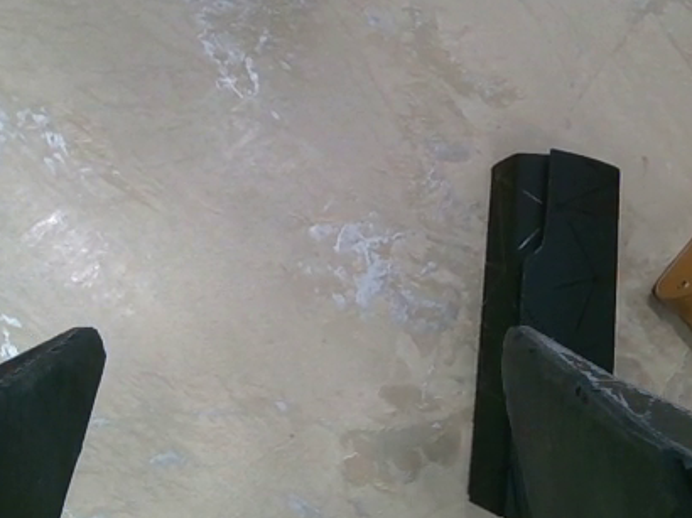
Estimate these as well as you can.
lens-to-pixel (58, 147) distance = 10.7 inches
pixel (29, 117) depth from viewpoint = 10.7 inches
Euclidean distance pixel (58, 147) to pixel (210, 284) = 3.4 inches
shallower of pixel (210, 284) and pixel (670, 463) = Pixel (670, 463)
depth reading for pixel (380, 397) = 11.8 inches
depth reading for pixel (453, 243) = 12.5 inches
pixel (512, 503) distance from viewpoint = 10.9 inches
distance pixel (453, 243) to pixel (670, 463) = 9.5 inches
